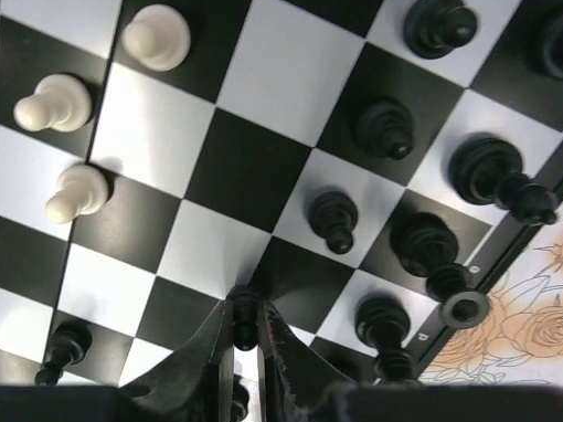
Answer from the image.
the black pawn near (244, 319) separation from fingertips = 4 mm
